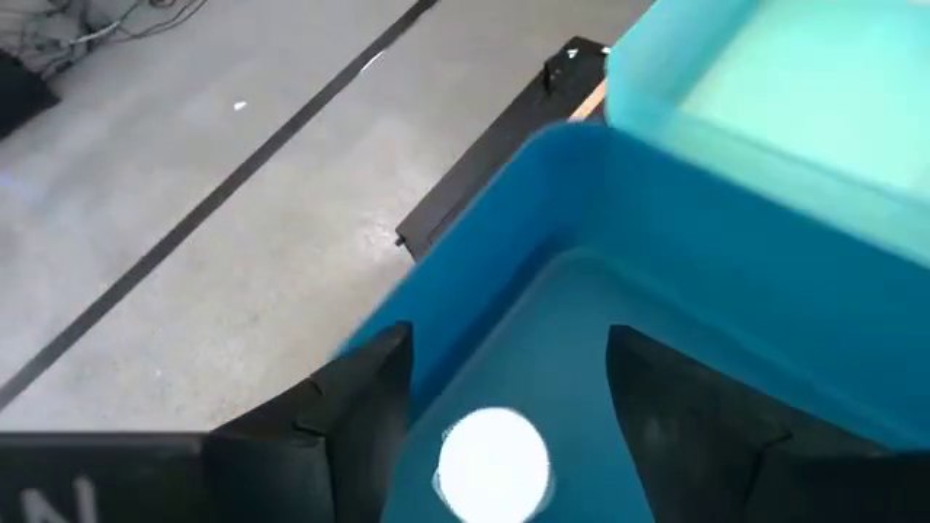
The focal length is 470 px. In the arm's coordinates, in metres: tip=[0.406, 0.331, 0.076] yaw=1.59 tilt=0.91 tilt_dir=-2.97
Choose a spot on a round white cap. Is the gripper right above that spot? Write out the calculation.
Round white cap: pixel (494, 464)
Going straight down, the gripper lands at: (536, 420)
Error right in the picture ≈ -0.007 m
Error up in the picture ≈ -0.024 m
Picture right, in the arm's axes = (cos(yaw), sin(yaw)) = (cos(1.59), sin(1.59)) = (-0.019, 1.000)
Picture up, in the arm's axes = (-sin(yaw), cos(yaw)) = (-1.000, -0.019)
Move = error right × picture right + error up × picture up = -0.007 × (-0.019, 1.000) + (-0.024) × (-1.000, -0.019) = (0.024, -0.007) m
New position = tip + move = (0.406, 0.331) + (0.024, -0.007) = (0.430, 0.324) m
Length of the move = √(0.024² + (-0.007)²) = 0.025 m
Lined up (within 0.02 m)? 0.025 ≥ 0.02, so no
